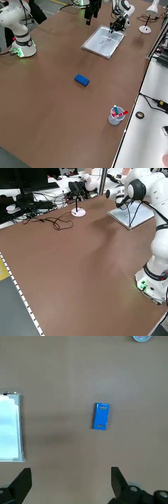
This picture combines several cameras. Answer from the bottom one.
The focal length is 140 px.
lateral delta fingertips to the blue eraser at (101, 416)
I need it in cm. Roughly is fine.

right by 9

Suppose you drive the end effector forward by 23 centimetres. Would you still come up short of the blue eraser at (101, 416)?

yes

